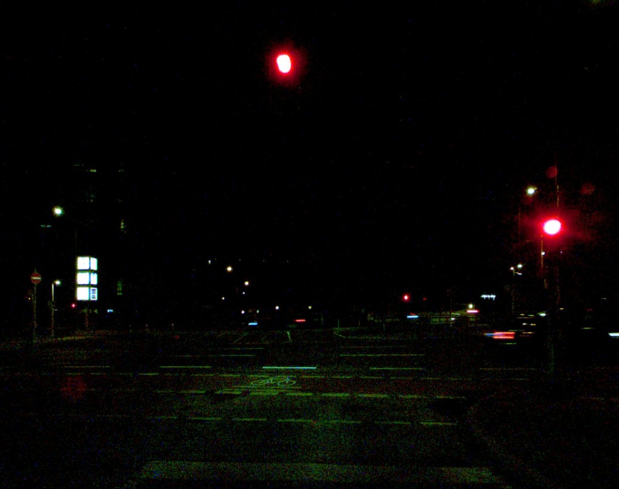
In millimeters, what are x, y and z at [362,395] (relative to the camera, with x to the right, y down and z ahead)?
(974, 2770, 8666)

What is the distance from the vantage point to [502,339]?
1441 cm

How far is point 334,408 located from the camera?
757cm

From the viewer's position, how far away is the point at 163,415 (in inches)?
268

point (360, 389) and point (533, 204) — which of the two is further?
point (533, 204)

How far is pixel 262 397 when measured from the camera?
27.6 feet

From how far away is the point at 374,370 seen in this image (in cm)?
1252

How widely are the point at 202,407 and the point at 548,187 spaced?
7189 millimetres

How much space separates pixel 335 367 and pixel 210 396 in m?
5.29

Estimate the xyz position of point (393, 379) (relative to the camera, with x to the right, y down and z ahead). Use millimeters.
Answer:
(1911, 3060, 10777)

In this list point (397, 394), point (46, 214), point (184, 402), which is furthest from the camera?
point (46, 214)

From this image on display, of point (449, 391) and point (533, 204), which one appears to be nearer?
point (449, 391)

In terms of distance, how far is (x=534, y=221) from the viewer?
50.6m

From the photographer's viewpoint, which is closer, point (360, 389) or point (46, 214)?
point (360, 389)

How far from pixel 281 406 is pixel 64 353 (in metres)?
16.4

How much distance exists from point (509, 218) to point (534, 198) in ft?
9.83

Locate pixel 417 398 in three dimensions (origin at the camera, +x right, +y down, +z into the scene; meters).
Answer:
(1.94, 2.76, 8.47)

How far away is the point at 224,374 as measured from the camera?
38.3 ft

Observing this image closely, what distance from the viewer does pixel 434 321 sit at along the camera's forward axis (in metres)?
32.3

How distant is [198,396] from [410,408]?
381cm

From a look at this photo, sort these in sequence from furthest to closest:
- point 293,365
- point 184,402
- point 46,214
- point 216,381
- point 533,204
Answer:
1. point 46,214
2. point 533,204
3. point 293,365
4. point 216,381
5. point 184,402

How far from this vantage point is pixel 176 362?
47.6 ft

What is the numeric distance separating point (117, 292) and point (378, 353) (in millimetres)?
49205
